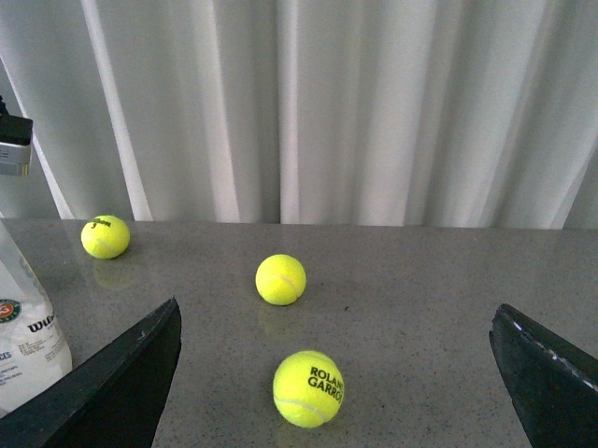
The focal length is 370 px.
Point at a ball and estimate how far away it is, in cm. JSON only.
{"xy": [308, 386], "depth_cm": 33.2}
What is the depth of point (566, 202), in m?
0.68
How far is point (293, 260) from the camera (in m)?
0.50
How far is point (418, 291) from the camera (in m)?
0.54
